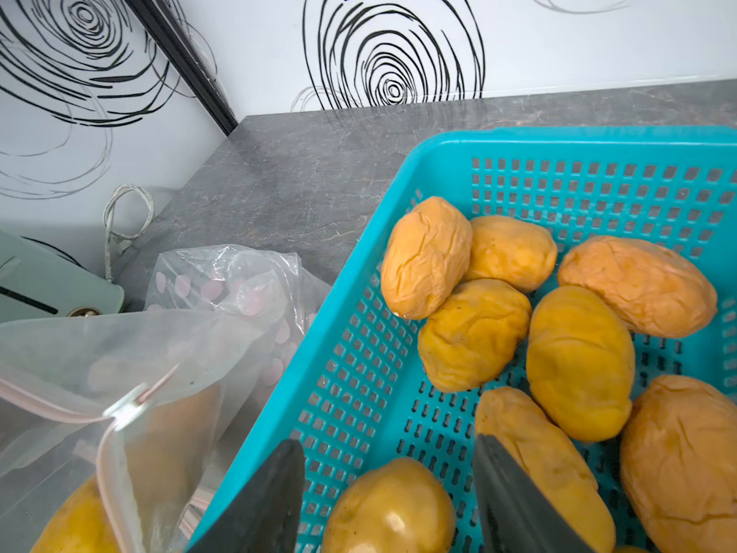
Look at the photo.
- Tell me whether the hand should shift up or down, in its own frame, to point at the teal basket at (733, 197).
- up
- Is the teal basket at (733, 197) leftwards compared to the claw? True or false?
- false
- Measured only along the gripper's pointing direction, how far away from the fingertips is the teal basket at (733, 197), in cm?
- 13.0 cm
